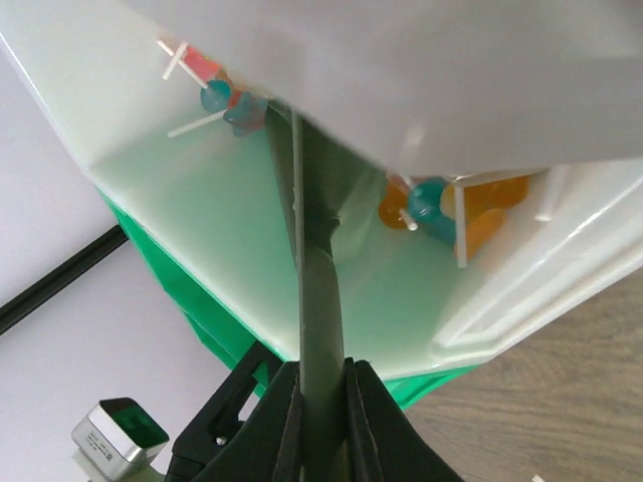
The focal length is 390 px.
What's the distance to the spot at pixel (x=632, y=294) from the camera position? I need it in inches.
4.8 in

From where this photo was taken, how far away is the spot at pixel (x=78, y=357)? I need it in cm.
66.5 cm

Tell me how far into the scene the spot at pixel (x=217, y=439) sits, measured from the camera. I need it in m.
0.212 m

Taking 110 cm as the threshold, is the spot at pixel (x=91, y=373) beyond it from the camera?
nope

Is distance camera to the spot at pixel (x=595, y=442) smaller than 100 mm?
nope

